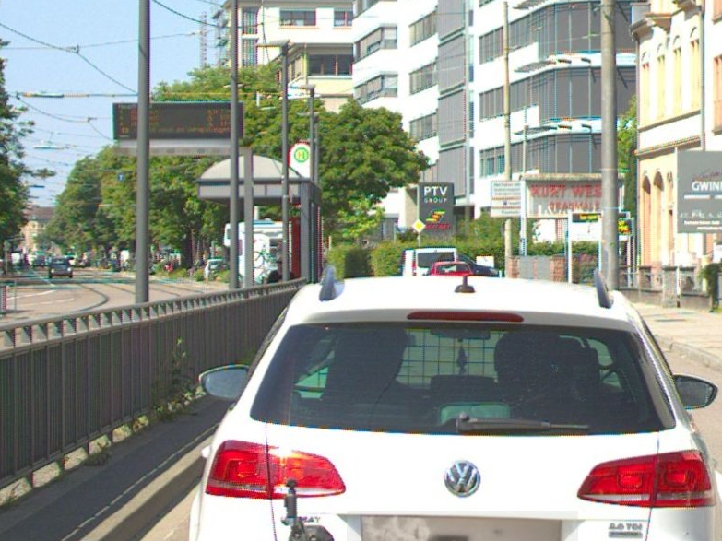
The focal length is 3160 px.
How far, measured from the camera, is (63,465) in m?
18.5

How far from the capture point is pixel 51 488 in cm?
1764

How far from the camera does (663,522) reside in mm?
8972

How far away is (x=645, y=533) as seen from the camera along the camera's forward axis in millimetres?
9166

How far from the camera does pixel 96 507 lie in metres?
17.7

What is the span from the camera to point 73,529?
16.4 metres

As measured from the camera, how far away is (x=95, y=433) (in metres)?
19.9

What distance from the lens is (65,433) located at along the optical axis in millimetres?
18585

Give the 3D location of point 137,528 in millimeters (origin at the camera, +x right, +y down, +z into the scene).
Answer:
(-1162, 1340, 16592)

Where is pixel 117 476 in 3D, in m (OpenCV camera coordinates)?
(-1.56, 1.31, 20.37)

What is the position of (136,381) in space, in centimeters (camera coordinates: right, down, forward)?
(-157, 77, 2229)

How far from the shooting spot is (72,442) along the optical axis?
61.4 ft
